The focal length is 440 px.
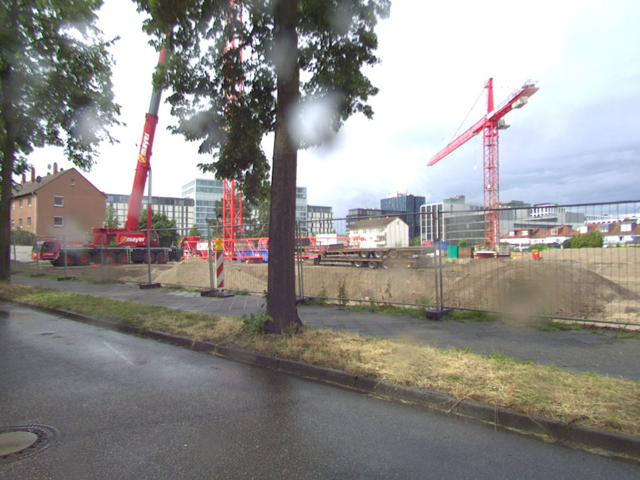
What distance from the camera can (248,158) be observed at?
9233mm

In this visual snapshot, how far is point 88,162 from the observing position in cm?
1792

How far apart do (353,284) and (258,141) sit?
2894cm

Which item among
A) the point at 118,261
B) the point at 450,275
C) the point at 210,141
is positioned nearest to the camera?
the point at 210,141

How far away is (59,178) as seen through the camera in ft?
192

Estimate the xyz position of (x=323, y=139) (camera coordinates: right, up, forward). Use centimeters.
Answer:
(6, 193, 865)

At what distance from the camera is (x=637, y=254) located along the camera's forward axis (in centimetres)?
7089

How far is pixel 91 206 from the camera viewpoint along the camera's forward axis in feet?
203

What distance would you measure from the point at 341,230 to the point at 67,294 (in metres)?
8.91

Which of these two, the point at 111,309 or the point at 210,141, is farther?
the point at 111,309

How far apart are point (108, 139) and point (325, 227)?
1179cm

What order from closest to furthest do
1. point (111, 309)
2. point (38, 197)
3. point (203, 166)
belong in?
point (203, 166) → point (111, 309) → point (38, 197)

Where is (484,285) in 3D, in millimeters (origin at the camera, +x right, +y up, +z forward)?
(10833, -2910, 29989)

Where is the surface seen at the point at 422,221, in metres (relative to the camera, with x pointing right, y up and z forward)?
(2.01, 0.36, 8.82)

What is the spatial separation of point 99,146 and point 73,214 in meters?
51.2

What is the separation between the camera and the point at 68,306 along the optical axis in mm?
10170

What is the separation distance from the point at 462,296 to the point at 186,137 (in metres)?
25.8

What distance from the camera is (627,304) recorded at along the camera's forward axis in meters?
29.9

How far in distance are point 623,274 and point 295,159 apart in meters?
76.7

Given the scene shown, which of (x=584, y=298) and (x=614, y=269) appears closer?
(x=584, y=298)

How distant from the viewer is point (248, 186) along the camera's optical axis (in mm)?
9895

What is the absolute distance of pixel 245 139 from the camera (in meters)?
7.97
